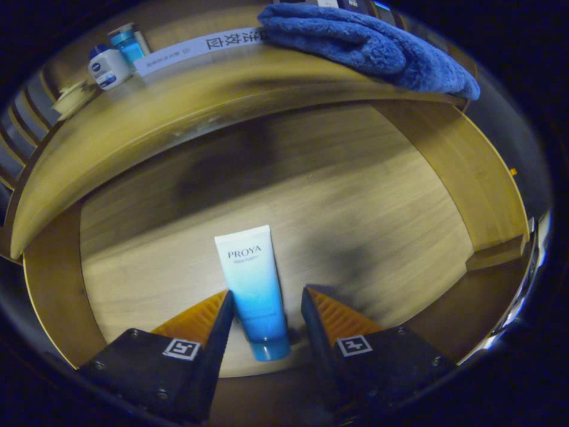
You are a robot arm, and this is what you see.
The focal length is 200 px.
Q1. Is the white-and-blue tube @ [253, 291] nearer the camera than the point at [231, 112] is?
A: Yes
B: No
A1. B

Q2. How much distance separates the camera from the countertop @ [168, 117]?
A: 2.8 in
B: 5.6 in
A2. A

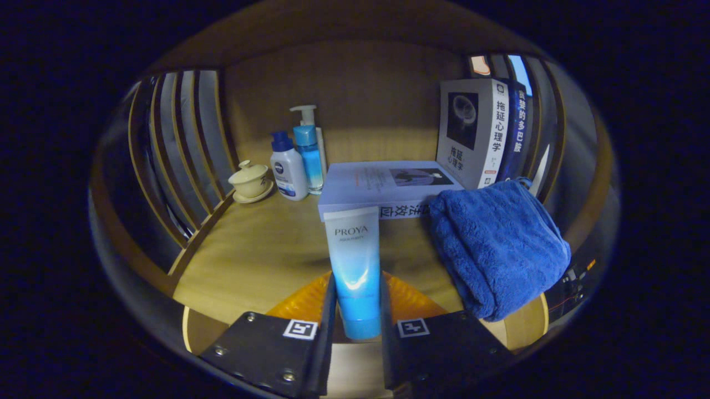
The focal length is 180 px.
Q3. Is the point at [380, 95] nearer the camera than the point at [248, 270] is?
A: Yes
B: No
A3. B

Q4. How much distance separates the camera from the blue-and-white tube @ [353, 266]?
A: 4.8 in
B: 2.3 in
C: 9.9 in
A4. A

